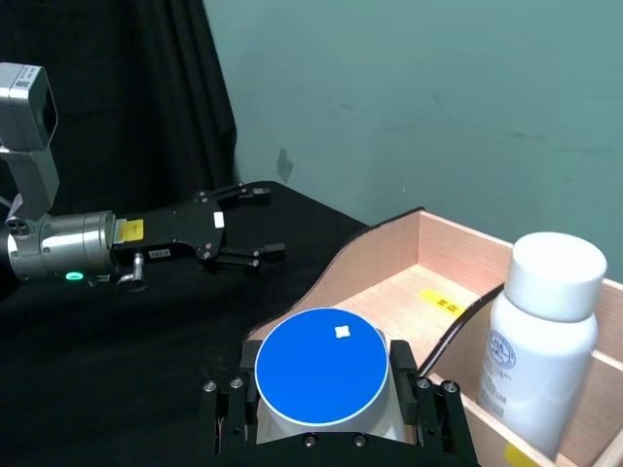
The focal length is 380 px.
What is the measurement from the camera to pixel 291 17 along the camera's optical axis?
62.8 cm

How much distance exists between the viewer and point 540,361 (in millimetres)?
167

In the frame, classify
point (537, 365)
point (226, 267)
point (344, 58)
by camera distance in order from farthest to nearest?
point (344, 58), point (226, 267), point (537, 365)

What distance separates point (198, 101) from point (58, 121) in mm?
293

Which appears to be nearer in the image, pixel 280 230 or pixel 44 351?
pixel 44 351

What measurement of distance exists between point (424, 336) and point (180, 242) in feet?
0.71

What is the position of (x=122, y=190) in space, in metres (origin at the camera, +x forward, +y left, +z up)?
(0.899, 0.440, 0.103)

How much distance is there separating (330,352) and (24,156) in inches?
9.59

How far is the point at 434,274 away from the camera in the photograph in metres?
0.34

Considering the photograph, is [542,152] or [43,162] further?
[542,152]

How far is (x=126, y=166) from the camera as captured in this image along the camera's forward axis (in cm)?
89.5

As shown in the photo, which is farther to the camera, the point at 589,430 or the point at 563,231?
the point at 563,231

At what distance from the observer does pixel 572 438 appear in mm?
218

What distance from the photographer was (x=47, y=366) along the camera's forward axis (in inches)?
15.91

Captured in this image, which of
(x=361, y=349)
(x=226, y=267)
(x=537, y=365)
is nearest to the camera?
(x=361, y=349)

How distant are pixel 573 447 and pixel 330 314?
0.19 meters

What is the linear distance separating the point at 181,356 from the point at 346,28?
47.4cm

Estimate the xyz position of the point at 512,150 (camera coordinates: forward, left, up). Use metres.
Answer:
(0.393, -0.210, 0.086)

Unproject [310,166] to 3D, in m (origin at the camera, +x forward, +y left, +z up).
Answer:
(0.735, -0.002, 0.128)

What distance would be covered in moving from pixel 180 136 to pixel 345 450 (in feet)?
3.08

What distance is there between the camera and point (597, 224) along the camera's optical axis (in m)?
0.35

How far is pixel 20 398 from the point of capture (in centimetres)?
36.8

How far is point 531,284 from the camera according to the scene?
16.0 cm
